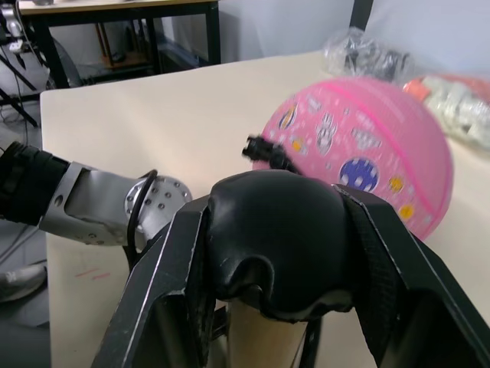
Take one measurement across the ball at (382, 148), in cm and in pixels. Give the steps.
Real span ≈ 15.2 cm
Edge pixels: (290, 98), (451, 186)
Span in pixels = √((451 - 290)² + (186 - 98)²) = 183 px
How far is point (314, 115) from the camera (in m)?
0.234
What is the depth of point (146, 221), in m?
0.243
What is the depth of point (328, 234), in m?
0.069
